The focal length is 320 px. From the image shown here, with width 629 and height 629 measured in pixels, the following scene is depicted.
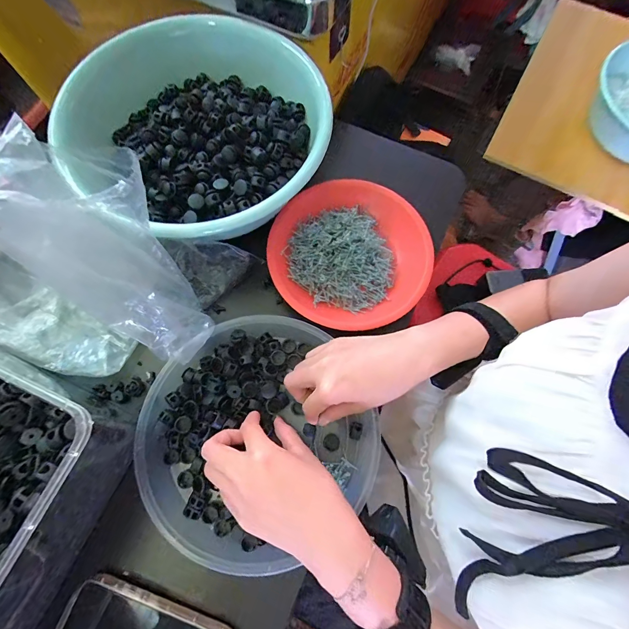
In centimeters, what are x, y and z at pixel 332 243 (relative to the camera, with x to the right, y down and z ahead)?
(2.2, -8.6, 38.9)

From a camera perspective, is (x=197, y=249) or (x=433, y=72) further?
(x=433, y=72)

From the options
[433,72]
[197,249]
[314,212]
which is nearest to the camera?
[197,249]

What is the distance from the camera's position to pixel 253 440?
0.28 metres

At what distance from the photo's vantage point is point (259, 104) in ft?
1.31

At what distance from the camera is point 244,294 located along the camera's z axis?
401 mm

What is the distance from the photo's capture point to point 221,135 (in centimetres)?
37.0

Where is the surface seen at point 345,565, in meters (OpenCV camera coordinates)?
(0.023, 0.187, 0.239)

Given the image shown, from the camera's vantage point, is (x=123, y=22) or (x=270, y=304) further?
(x=123, y=22)

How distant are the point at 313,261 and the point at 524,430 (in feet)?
0.86

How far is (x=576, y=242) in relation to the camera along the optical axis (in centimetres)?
101.7

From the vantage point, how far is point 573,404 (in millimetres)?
197

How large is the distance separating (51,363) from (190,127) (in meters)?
0.31

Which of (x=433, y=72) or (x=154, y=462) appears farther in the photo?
(x=433, y=72)

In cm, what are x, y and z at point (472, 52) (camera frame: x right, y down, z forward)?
(58.6, -97.3, 119.4)

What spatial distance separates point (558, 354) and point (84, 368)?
0.44m

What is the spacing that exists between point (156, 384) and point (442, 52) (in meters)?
1.52

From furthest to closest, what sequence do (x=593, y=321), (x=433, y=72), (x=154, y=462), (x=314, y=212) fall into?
(x=433, y=72)
(x=314, y=212)
(x=154, y=462)
(x=593, y=321)

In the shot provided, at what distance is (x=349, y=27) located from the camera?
0.48 meters

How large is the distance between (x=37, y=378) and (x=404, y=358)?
14.49 inches

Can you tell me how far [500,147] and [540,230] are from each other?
32.0 cm

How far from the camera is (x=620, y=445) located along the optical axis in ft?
0.56

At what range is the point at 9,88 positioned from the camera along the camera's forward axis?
52.18 inches
